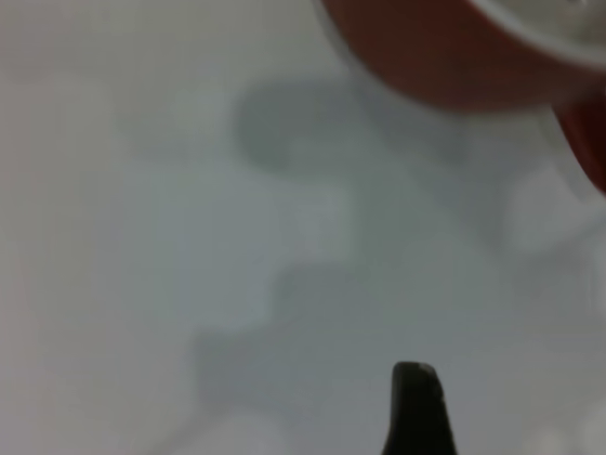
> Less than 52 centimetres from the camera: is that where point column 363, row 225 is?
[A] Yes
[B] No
[A] Yes
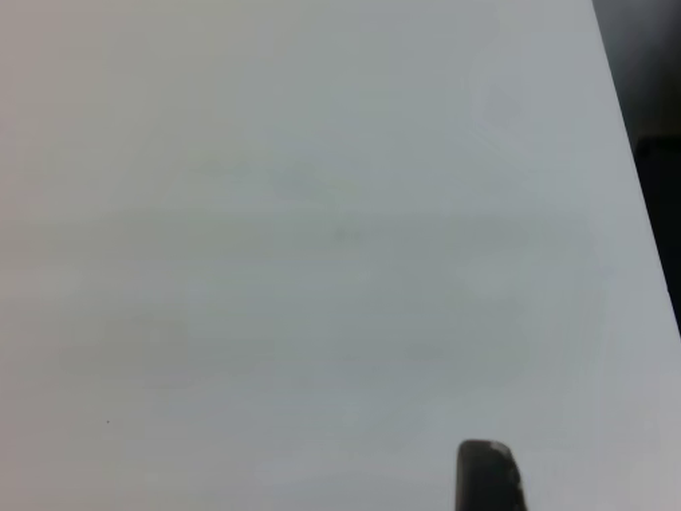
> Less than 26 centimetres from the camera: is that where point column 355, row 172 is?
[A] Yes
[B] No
[B] No
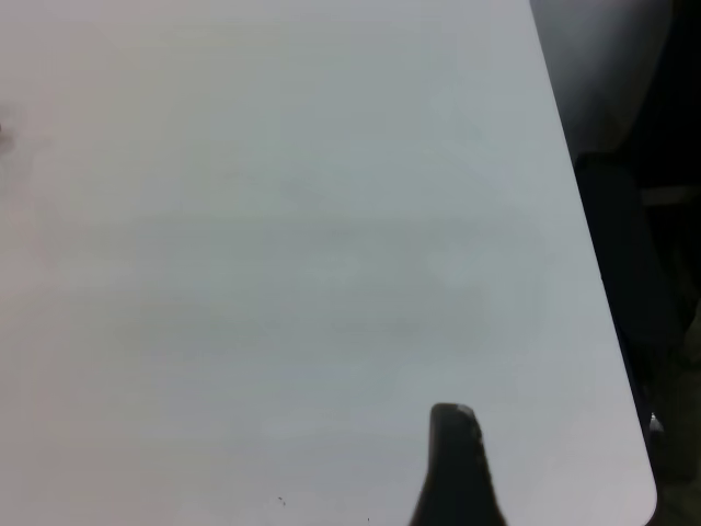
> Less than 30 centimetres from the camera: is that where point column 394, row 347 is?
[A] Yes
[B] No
[B] No
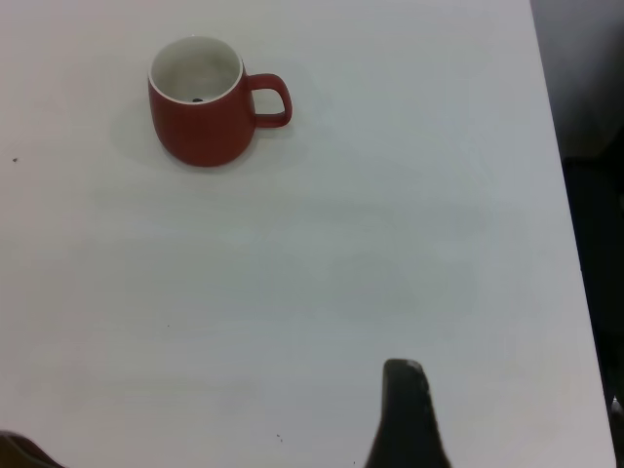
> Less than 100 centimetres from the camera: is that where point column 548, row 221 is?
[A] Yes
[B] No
[A] Yes
